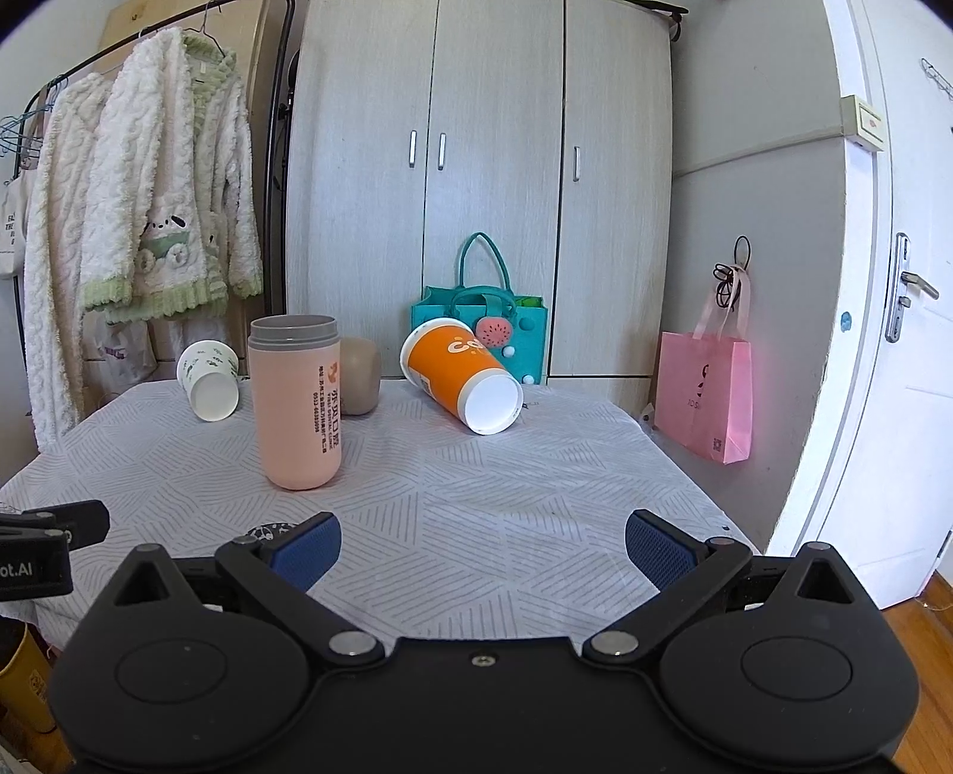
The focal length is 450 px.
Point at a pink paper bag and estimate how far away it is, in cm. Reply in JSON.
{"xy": [703, 404], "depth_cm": 91.6}
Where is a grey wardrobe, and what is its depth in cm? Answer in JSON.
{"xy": [521, 122], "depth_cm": 96.3}
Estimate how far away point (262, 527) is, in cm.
24.3
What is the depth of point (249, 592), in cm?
6.5
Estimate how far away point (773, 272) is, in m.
0.747
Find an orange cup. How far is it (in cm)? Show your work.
Position in the image: (441, 356)
Edge pixels: (440, 404), (485, 348)
Size in the image = sqrt((485 - 440)**2 + (404 - 348)**2) = 72 px
Physical size ~ 6.8 cm
Distance from the camera = focal length * physical size / size in the image = 450 * 6.8 / 72 = 42.5 cm
